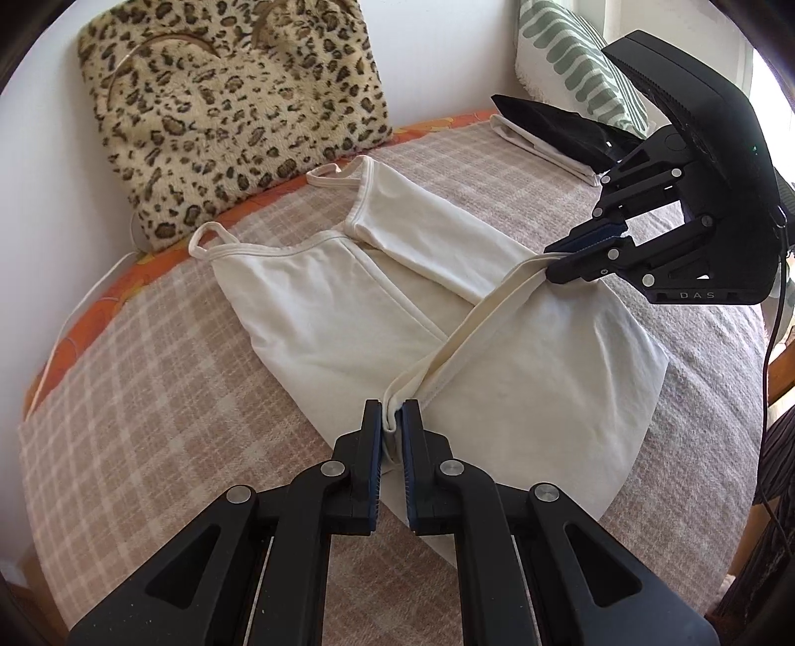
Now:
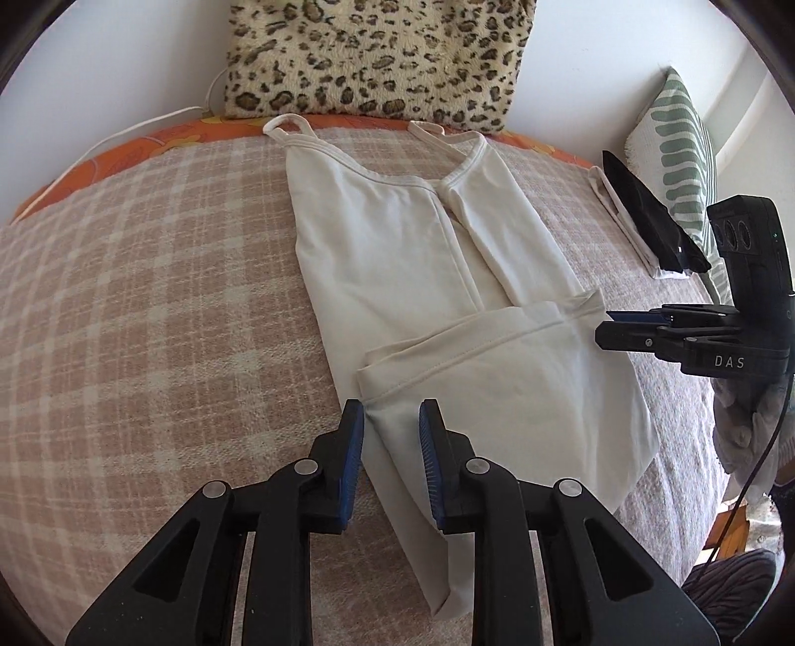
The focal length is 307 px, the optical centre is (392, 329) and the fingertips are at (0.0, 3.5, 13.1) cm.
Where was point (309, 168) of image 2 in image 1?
[233, 273]
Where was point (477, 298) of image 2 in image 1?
[416, 312]
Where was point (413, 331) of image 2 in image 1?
[373, 369]
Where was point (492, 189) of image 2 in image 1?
[393, 202]
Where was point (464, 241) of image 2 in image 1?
[387, 263]
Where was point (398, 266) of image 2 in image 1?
[338, 319]
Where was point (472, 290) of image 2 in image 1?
[409, 307]
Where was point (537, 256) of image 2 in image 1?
[461, 239]
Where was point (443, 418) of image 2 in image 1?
[423, 422]
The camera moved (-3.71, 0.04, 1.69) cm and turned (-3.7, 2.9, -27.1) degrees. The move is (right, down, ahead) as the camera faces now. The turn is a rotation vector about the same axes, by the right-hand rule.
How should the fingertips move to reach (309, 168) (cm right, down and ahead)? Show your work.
Same point in image 1: (233, 273)
Lens distortion: too large to triangulate
Depth ≈ 17.1 cm
Right of the camera ≈ -5.3 cm
Down from the camera ≈ -10.3 cm
From the fingertips = (right, down, depth) - fingertips = (-5.3, -10.3, 17.1) - (0.0, 3.5, 13.1) = (-5.3, -13.8, 4.0) cm
Between the fingers? no
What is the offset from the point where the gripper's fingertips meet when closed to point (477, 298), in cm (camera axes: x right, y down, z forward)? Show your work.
Same point in image 1: (416, 312)
Lens distortion: small
Corrected for the turn = (416, 312) rotated by (3.7, -2.9, 27.1) degrees = (411, 302)
Disparity in x = 411 - 477 = -66 px
Pixels from centre = 411 - 392 = 19 px
Depth = (focal length × move right - pixels from centre × move ahead) / disparity = (307 × (-3.71) - 19 × 1.69) / (-66) = (-1138.97 - 32.11) / (-66) = -1171.08 / (-66) = 17.7 cm
Right of the camera ≈ 5.1 cm
Down from the camera ≈ -1.8 cm
From the fingertips = (right, down, depth) - fingertips = (5.1, -1.8, 17.7) - (0.0, 3.5, 13.1) = (5.1, -5.3, 4.6) cm
Between the fingers? no
